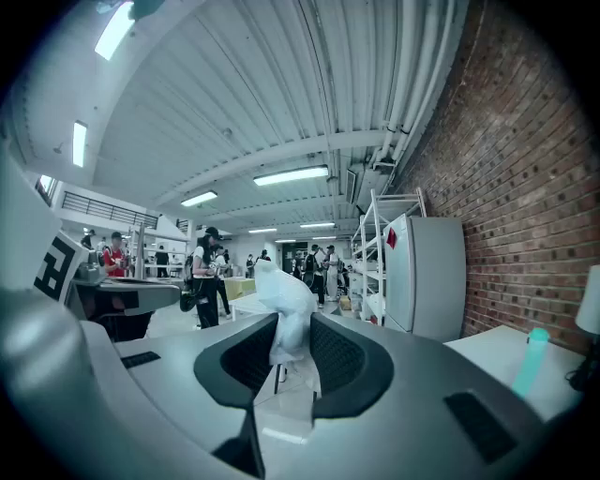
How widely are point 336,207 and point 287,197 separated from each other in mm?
1440

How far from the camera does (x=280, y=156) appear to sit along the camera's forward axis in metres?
1.85

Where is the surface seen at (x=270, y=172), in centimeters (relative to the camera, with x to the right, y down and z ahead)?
(-51.3, -136.6, 245.9)

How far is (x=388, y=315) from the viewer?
1.12 metres

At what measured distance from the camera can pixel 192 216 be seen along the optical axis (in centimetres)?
422.5

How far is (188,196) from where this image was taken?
3014mm

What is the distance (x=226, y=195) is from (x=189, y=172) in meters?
1.10

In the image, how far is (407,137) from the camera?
1.07 m

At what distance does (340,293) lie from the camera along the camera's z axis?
3.86 m

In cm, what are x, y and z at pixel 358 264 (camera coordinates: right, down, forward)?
(132.6, 44.2, 292.6)

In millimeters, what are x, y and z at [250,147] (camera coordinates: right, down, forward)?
(-707, -1462, 1827)

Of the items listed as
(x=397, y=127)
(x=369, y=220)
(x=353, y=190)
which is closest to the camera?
(x=397, y=127)

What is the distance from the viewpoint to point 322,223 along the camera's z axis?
4.44m

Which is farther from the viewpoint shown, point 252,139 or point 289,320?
point 252,139

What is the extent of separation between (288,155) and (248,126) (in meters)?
0.67

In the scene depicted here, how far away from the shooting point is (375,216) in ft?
4.64

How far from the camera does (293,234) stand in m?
4.68

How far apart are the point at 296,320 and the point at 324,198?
369.4cm

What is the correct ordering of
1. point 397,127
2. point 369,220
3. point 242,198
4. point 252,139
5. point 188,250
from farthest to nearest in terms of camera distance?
1. point 188,250
2. point 242,198
3. point 369,220
4. point 252,139
5. point 397,127

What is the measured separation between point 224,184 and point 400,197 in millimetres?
3190

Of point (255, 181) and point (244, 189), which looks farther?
point (244, 189)

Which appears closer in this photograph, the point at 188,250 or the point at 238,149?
the point at 238,149

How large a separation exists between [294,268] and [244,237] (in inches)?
78.50
